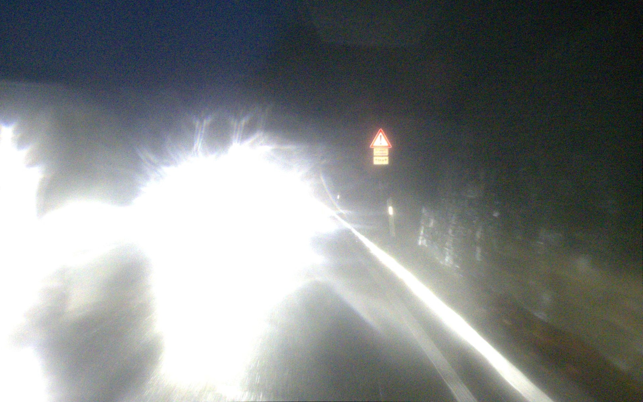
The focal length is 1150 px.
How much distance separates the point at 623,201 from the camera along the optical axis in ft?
29.3

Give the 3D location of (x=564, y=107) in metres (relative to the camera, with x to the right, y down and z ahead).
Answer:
(2.46, -0.90, 11.54)

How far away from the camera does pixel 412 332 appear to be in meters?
12.2

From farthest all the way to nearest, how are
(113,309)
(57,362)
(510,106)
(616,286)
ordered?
(510,106) > (113,309) > (57,362) > (616,286)

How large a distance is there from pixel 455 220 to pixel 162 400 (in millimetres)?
11972

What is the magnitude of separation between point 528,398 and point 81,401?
3.10m

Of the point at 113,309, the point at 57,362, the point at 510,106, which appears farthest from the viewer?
the point at 510,106

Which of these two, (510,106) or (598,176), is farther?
(510,106)

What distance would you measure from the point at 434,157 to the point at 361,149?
112 inches

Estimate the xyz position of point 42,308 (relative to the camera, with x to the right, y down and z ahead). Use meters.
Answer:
(-2.86, 1.15, 11.86)

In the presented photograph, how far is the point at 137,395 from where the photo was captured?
816cm

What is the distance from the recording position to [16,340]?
429 inches

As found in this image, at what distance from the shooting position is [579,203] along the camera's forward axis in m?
10.3

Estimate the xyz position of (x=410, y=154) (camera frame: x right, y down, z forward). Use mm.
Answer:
(3535, -1636, 44574)

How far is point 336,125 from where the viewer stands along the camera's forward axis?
44.5 m

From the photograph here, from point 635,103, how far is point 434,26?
30303 mm

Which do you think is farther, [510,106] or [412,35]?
[412,35]

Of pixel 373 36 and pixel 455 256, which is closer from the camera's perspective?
pixel 455 256

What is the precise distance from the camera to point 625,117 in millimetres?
9229

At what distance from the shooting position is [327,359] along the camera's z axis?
32.0 feet

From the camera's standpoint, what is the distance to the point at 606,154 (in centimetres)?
975

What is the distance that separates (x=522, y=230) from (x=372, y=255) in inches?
398

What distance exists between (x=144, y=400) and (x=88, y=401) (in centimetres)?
38
